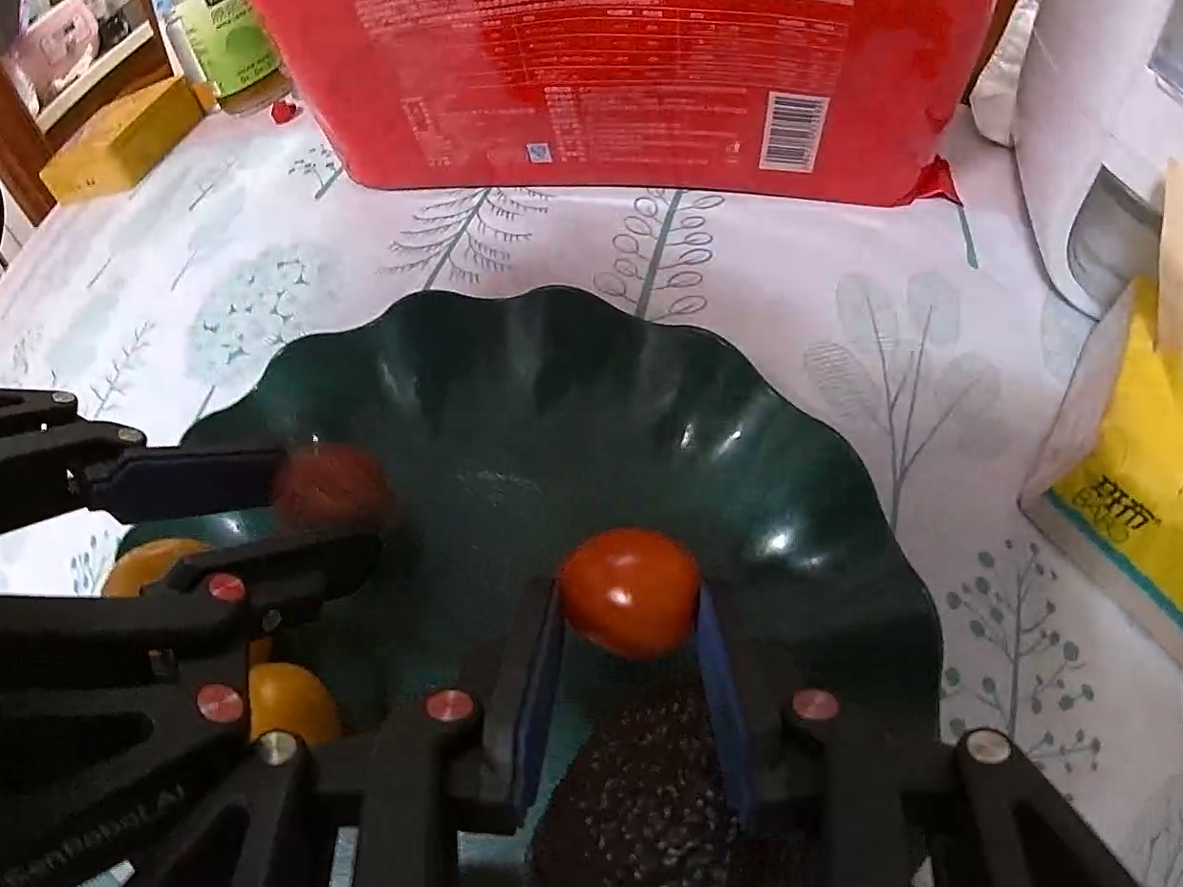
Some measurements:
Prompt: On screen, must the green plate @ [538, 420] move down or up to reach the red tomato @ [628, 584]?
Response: down

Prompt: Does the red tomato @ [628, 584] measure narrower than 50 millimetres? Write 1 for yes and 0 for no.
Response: 1

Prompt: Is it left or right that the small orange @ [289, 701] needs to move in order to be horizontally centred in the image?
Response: right

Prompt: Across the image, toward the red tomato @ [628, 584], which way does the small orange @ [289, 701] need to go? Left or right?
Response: right

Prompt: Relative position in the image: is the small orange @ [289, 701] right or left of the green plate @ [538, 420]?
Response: left

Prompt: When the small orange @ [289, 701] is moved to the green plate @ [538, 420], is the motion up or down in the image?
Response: up

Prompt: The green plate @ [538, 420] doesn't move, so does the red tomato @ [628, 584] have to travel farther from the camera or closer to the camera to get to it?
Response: farther

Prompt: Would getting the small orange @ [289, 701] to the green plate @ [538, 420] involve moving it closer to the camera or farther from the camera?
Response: farther

